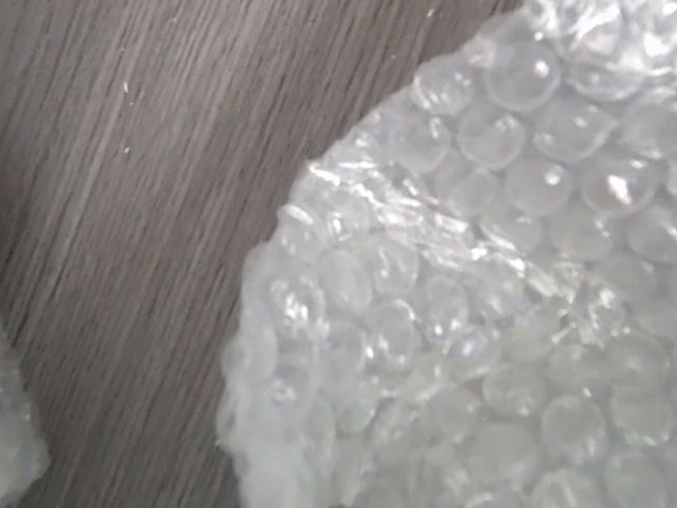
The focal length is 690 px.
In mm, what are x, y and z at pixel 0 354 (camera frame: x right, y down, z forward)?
(-73, 20, 147)

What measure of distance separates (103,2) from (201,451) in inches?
4.07

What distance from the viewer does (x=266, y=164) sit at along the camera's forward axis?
15.4 cm

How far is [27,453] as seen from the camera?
146 millimetres

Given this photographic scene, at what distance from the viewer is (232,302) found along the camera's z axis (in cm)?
15.5

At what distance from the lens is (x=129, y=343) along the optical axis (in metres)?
0.160

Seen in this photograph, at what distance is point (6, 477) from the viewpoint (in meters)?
0.139

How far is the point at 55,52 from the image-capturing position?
166 mm

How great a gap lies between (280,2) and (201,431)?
9.2cm

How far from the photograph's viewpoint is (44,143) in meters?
0.166

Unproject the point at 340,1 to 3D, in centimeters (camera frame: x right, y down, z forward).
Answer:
(0.0, -5.4, 15.1)

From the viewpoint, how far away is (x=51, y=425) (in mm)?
164

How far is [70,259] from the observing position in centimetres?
16.3

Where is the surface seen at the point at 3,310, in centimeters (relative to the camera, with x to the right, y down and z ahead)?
(-8.3, 1.3, 16.7)
